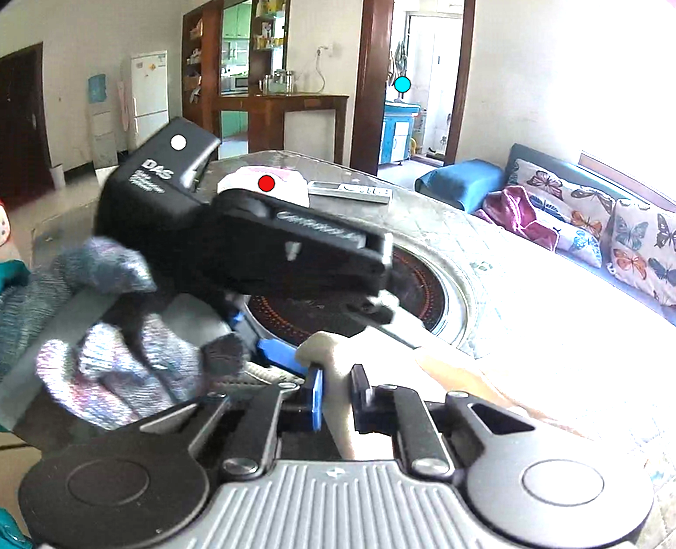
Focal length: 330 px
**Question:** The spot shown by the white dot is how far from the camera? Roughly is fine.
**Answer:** Depth: 14 centimetres.

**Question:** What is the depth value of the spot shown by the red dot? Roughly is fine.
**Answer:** It's about 44 centimetres away.

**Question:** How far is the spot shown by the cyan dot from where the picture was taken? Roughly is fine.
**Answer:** 344 centimetres from the camera.

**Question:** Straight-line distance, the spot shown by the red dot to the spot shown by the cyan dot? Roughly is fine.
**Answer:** I get 383 centimetres.

